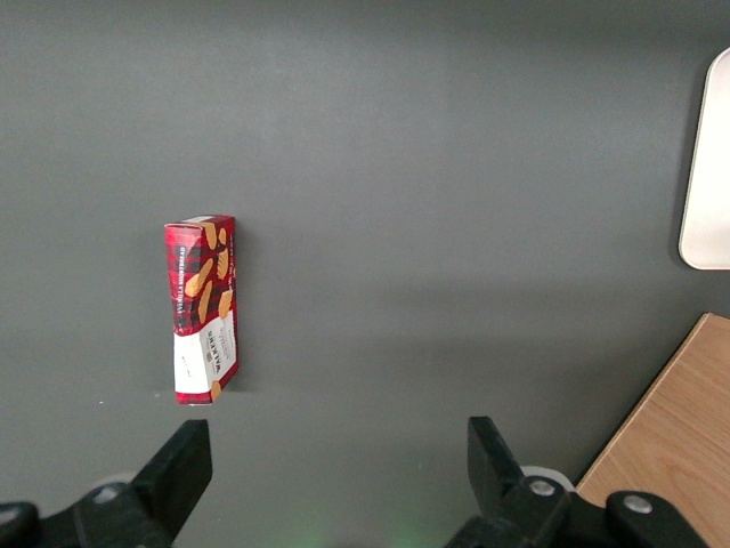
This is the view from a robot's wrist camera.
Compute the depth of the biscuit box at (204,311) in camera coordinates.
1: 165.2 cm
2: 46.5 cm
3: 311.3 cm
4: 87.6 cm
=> 2
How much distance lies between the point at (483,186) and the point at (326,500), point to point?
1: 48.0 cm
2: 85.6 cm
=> 1
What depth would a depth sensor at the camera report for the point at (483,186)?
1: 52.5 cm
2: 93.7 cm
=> 1
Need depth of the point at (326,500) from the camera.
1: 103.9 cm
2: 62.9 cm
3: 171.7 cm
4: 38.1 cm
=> 2
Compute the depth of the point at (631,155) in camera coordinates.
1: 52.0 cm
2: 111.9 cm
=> 1
